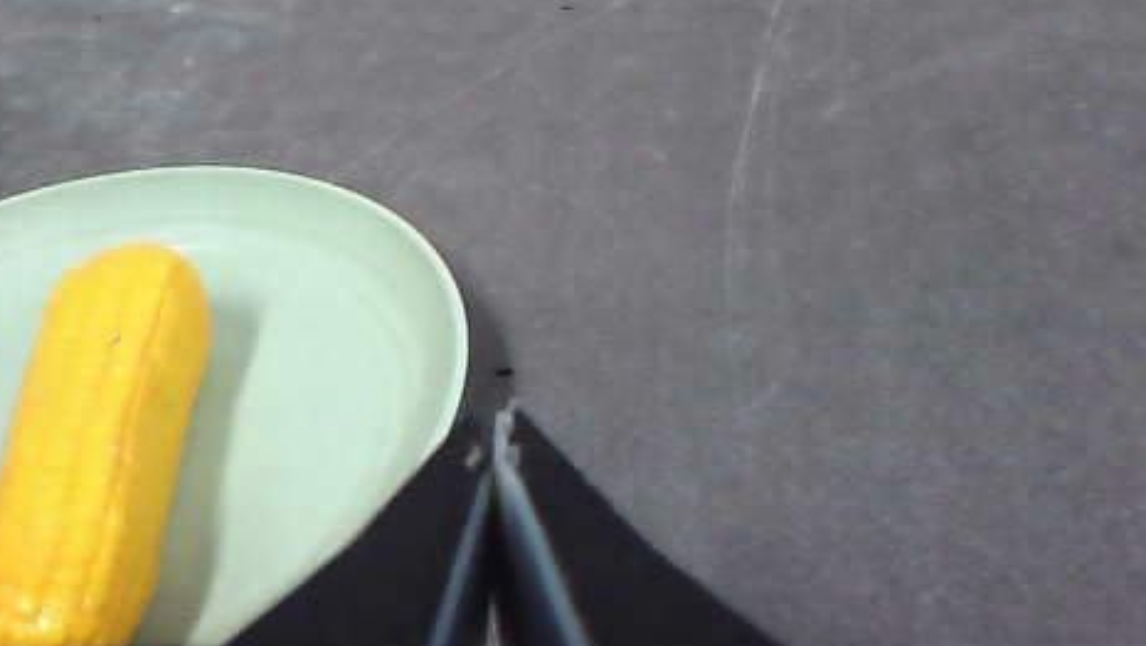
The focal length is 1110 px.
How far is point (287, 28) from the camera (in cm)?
51.2
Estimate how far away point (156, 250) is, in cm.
30.6
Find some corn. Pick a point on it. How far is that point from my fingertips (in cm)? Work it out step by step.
Where the fingertips would meet: at (494, 440), depth ~ 13.4 cm
Corn: at (72, 531), depth ~ 23.0 cm
Ahead = object depth - fingertip depth = 23.0 - 13.4 = 9.6 cm
Right of the fingertips ~ -8.7 cm
Down from the fingertips ~ 3.7 cm
Straight-line distance = sqrt(ahead**2 + right**2 + down**2) = sqrt(9.6**2 + (-8.7)**2 + 3.7**2) = 13.5 cm
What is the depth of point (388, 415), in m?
0.293
